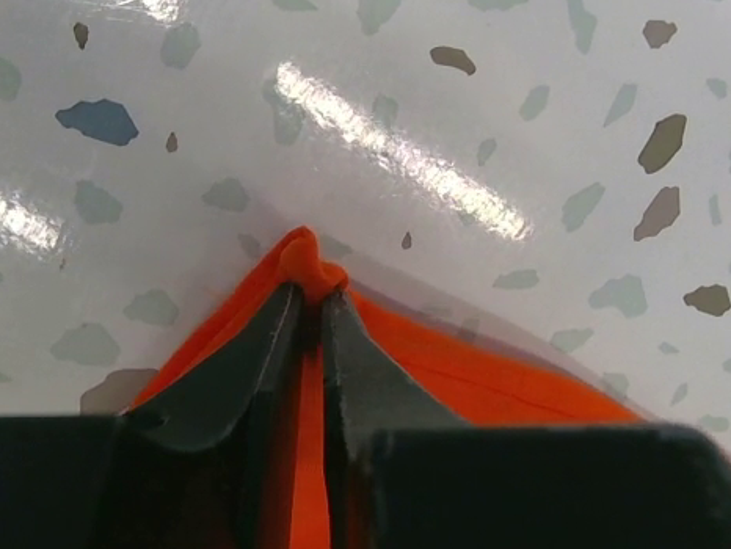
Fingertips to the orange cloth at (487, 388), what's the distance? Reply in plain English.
About 8.0 centimetres.
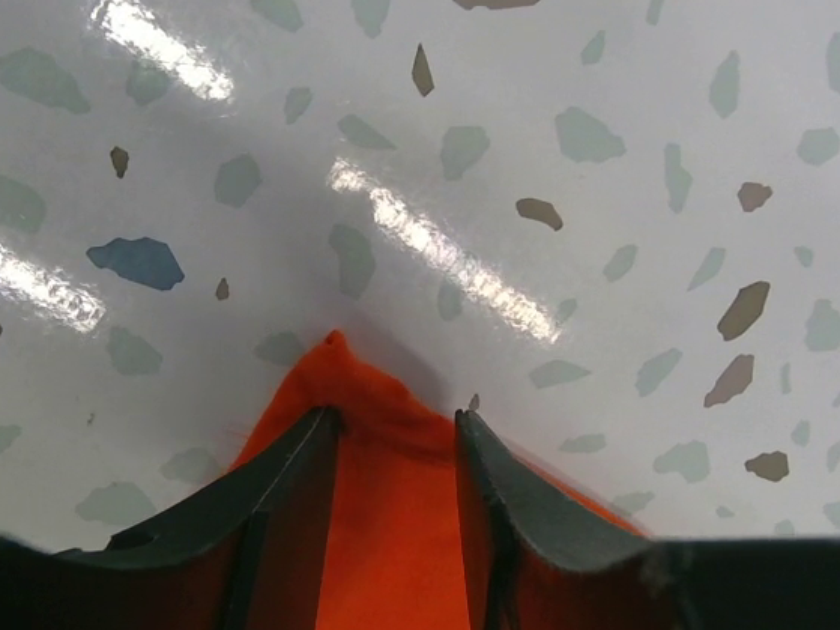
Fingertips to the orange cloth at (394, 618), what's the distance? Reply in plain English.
About 6.9 centimetres.
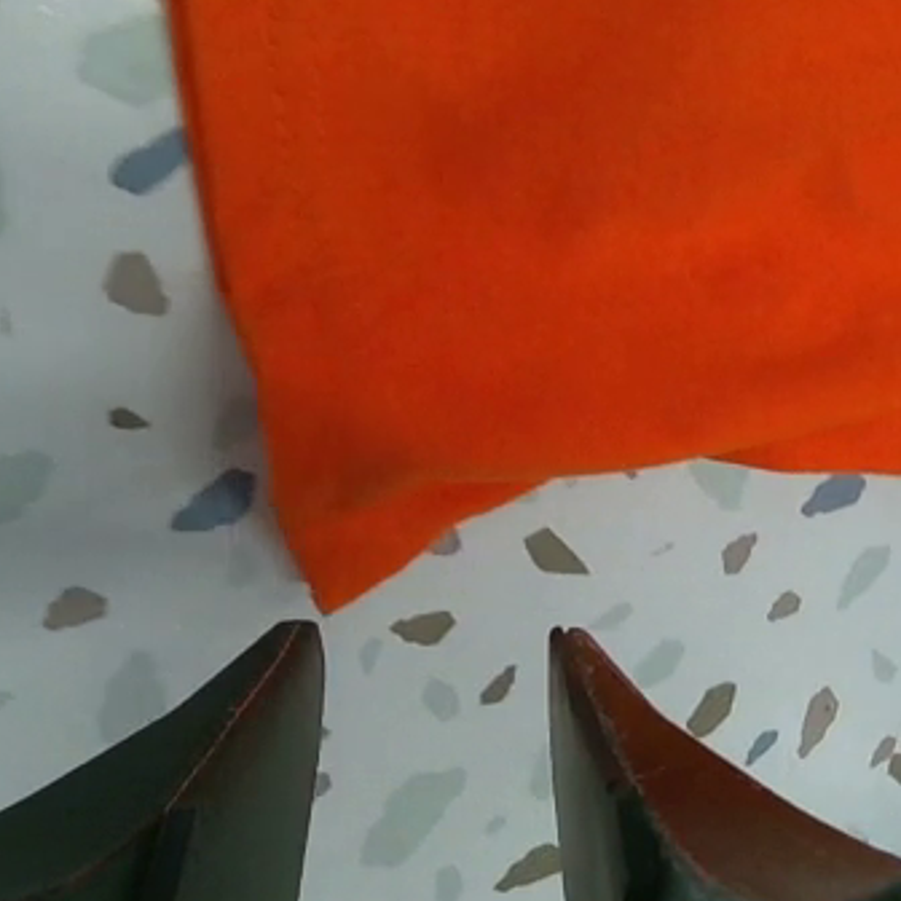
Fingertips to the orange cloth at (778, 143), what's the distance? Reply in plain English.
About 10.9 centimetres.
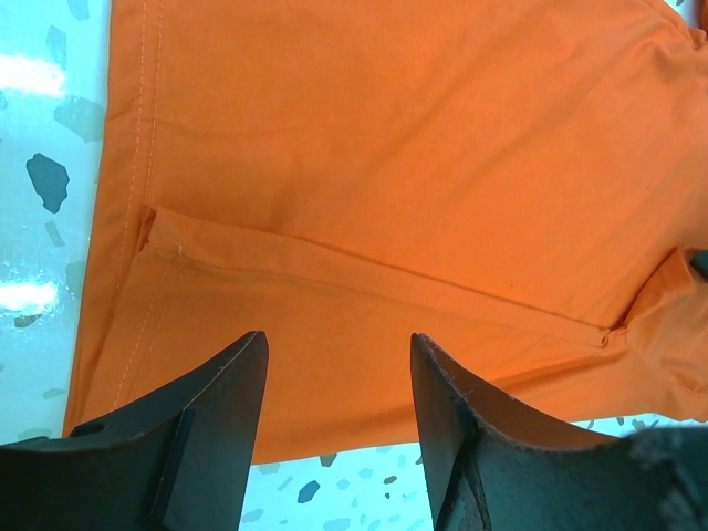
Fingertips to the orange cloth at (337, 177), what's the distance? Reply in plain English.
About 9.9 centimetres.
